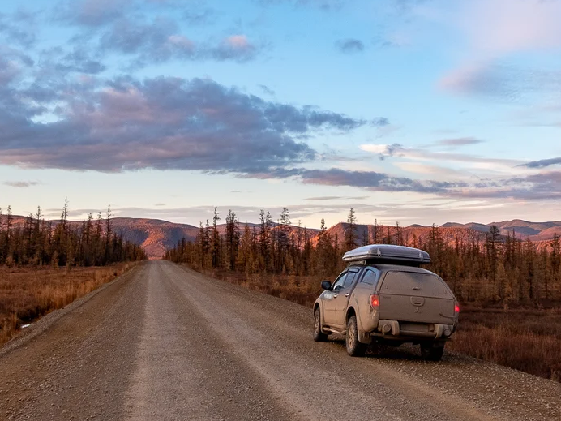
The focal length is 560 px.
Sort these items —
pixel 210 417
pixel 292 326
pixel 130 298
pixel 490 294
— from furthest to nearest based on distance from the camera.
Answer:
pixel 490 294, pixel 130 298, pixel 292 326, pixel 210 417

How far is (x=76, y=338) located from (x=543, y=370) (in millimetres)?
11087

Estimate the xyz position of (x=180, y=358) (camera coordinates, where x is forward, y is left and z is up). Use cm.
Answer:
(1089, 198, -289)

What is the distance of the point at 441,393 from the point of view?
8.55m

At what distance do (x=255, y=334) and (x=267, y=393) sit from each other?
6536mm

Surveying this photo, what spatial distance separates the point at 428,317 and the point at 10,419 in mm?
7701

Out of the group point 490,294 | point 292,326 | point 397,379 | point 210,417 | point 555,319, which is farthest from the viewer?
point 490,294

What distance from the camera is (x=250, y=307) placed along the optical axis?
22403mm

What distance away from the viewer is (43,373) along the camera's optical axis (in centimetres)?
946

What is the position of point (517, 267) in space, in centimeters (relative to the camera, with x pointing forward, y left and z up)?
(6976, -2749, -662)

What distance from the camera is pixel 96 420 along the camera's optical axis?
6.50 metres

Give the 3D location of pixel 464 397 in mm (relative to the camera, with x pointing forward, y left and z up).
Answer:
(8284, -2521, -2611)

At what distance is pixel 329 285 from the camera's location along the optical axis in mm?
13701

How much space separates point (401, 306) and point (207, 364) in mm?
3875

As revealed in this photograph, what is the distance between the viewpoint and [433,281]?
11597mm

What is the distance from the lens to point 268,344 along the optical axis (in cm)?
1293

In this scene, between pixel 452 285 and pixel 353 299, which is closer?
pixel 353 299

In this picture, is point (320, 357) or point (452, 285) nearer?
point (320, 357)

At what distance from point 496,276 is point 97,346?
55.5m

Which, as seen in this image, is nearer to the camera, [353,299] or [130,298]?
[353,299]

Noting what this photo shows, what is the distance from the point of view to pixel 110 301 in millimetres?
25040

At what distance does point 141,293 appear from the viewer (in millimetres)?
29576

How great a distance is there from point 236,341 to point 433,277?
15.3 ft
